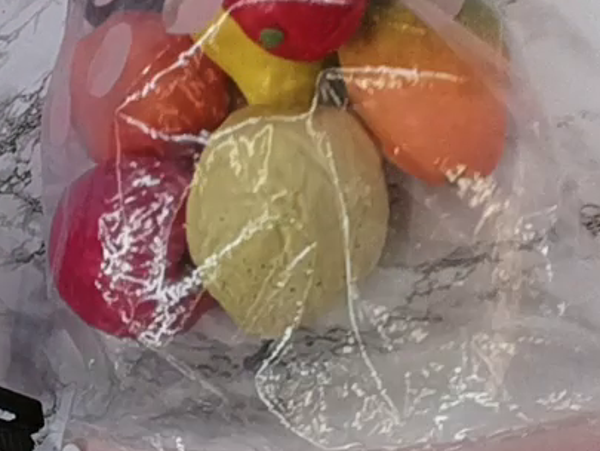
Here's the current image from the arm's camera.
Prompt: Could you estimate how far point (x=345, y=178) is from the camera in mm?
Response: I'd say 153 mm.

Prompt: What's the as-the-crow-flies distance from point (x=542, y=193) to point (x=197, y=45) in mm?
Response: roughly 133 mm

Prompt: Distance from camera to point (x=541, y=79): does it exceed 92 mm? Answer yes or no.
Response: yes

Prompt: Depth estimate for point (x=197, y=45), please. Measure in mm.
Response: 154 mm, roughly.

